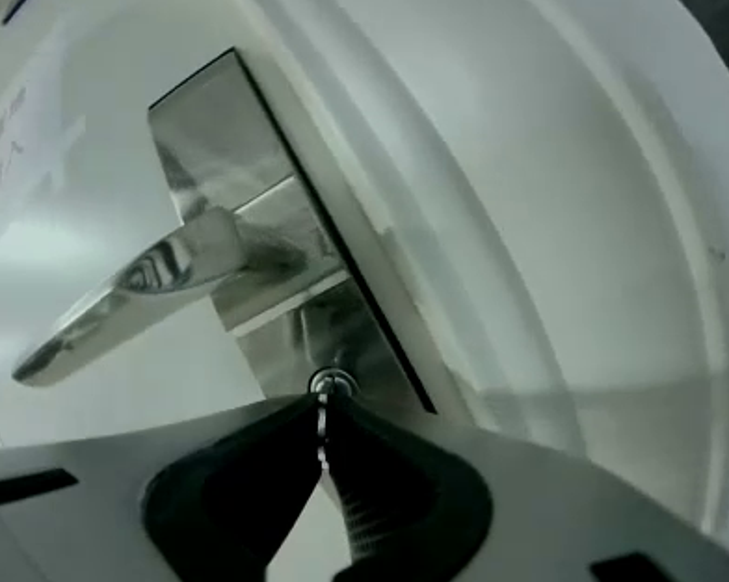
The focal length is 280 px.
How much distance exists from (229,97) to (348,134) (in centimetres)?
8.4

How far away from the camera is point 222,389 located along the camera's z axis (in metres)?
0.141

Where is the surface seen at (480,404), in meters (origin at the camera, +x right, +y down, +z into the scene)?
(0.050, 0.049, 0.116)

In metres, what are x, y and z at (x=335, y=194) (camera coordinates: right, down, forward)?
(-0.013, -0.046, 0.129)

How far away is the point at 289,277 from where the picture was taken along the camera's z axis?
0.400 ft

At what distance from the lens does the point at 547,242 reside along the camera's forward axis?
0.297 ft

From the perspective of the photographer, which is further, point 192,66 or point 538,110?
point 192,66

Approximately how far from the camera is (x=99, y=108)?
132 millimetres

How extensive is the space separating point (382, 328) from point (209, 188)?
0.114 m

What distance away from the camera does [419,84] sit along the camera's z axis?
0.091 meters

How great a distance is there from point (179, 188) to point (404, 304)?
0.450ft

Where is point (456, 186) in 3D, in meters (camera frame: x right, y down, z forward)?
(0.034, -0.037, 0.096)

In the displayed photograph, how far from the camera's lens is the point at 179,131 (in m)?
0.127

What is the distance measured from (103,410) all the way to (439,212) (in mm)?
253

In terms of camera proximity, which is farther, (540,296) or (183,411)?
(183,411)

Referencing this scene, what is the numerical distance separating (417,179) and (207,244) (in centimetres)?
7.7

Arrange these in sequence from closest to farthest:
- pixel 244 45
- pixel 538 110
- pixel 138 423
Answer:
pixel 538 110
pixel 244 45
pixel 138 423

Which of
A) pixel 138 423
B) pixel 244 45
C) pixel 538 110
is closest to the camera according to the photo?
pixel 538 110

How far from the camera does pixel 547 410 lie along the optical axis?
101 millimetres

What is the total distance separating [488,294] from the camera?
0.335 feet

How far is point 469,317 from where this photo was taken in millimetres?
108

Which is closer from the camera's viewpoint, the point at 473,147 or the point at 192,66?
the point at 473,147

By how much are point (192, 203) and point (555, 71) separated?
17.8 cm
